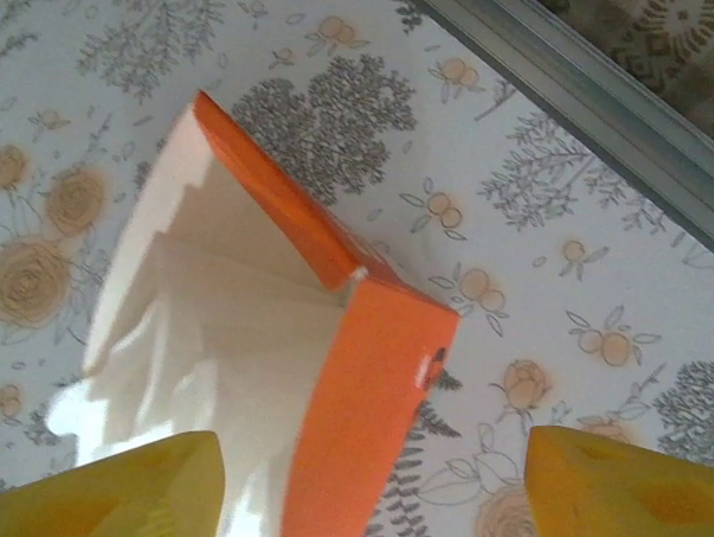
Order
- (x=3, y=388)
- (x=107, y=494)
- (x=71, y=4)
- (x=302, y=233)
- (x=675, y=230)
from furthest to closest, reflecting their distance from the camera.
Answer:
(x=71, y=4), (x=3, y=388), (x=675, y=230), (x=302, y=233), (x=107, y=494)

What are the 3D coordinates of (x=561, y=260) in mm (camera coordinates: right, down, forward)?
(85, -3, 222)

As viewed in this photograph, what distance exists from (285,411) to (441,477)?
132mm

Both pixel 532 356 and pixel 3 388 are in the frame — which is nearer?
pixel 532 356

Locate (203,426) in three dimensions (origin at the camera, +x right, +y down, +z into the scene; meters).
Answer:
(-0.031, 0.032, 0.112)

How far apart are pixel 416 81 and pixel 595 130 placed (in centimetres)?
8.0

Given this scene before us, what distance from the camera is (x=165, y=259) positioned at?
117 millimetres

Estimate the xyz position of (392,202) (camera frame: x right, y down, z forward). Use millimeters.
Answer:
(15, -28, 233)

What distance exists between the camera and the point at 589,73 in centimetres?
23.1

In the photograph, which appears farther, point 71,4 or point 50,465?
point 71,4

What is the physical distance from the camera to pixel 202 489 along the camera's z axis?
0.279 ft

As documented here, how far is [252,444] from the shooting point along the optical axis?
0.355ft

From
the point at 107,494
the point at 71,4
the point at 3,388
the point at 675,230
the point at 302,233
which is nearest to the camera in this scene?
the point at 107,494

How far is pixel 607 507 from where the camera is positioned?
0.066 meters

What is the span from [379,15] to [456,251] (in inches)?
4.49

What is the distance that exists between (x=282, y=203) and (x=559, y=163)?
0.530ft

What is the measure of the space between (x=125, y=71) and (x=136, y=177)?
0.174 ft

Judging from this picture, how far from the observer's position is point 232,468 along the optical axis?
10.9 centimetres

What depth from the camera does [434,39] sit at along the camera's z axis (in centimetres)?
24.0

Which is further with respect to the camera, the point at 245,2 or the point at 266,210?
the point at 245,2

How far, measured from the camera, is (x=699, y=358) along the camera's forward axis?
212 millimetres

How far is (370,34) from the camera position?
0.799 ft
